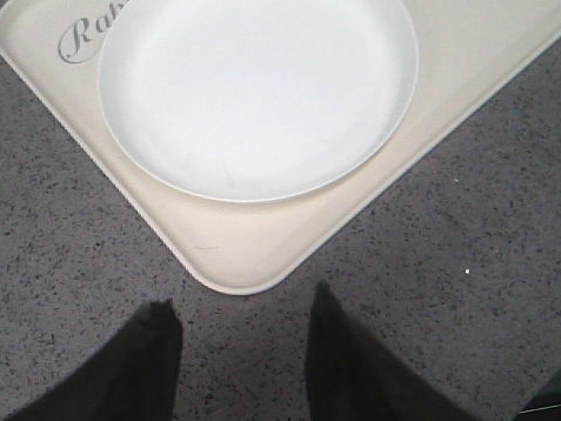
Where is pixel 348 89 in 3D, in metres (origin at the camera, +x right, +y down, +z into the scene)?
(0.040, -0.070, 0.340)

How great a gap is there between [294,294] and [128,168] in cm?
12.1

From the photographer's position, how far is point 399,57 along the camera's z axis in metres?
0.34

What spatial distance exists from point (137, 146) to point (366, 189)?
5.19 inches

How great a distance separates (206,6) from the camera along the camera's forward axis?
37.5 centimetres

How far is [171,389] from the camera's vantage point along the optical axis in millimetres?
119

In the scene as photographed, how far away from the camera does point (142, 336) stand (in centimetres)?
10.0

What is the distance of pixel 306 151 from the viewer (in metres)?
0.33

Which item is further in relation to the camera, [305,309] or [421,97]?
[421,97]

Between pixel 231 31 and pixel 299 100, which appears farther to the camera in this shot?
pixel 231 31

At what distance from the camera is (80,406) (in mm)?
77

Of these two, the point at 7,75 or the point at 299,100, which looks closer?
the point at 299,100

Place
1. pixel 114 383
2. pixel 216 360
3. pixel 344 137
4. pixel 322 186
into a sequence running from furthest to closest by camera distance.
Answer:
pixel 344 137 → pixel 322 186 → pixel 216 360 → pixel 114 383

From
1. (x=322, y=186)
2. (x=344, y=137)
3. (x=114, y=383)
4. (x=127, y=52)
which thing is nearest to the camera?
(x=114, y=383)

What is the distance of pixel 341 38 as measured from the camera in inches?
14.01

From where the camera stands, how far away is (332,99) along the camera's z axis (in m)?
0.34

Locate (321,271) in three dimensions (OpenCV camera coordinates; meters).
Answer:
(0.021, 0.031, 0.299)

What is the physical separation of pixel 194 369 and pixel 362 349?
0.20m

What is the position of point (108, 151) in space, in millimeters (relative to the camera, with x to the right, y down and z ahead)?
(-101, -35, 335)

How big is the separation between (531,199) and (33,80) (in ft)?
0.98

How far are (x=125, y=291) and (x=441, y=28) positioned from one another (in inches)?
9.49

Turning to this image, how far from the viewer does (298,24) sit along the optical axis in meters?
0.36

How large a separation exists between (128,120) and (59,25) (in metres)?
0.10
